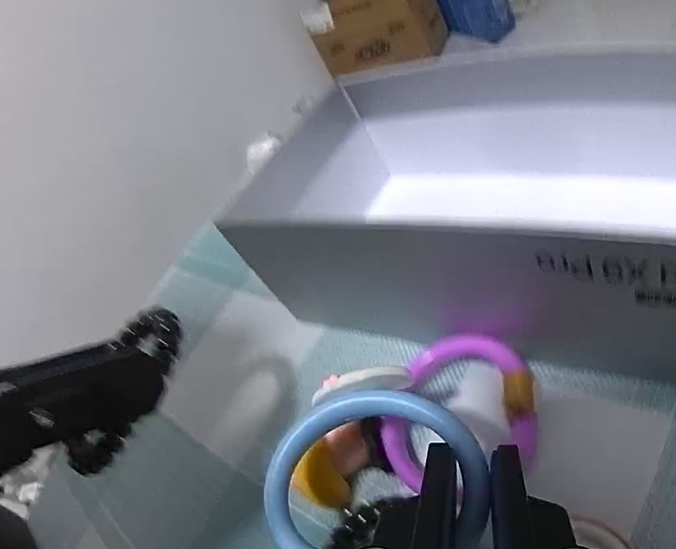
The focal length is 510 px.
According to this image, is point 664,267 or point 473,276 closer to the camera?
point 664,267

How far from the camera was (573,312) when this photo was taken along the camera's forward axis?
0.12 metres

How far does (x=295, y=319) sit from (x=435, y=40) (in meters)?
1.02

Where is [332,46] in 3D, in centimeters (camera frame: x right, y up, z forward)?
(-3.9, 52.1, 109.6)

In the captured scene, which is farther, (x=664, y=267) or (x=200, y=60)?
(x=200, y=60)

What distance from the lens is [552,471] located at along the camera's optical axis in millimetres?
127

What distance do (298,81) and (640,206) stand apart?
3.712 feet

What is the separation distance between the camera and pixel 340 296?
7.30 inches

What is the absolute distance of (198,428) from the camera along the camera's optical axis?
0.22 m

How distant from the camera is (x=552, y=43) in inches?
45.15

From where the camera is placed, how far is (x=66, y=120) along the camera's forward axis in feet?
2.78

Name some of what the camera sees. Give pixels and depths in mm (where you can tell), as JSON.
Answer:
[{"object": "purple plastic bangle", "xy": [461, 395]}, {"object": "open grey cardboard box", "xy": [544, 283], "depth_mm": 119}, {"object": "pale blue plastic bangle", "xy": [371, 473]}]

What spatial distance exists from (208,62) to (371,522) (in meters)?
1.08

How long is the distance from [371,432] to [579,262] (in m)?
0.08

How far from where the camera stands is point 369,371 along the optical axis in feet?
0.56

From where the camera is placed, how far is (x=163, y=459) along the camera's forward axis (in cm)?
21.6

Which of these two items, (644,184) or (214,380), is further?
(214,380)

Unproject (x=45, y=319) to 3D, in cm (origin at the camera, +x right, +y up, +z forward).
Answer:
(-58.5, -6.8, 88.3)
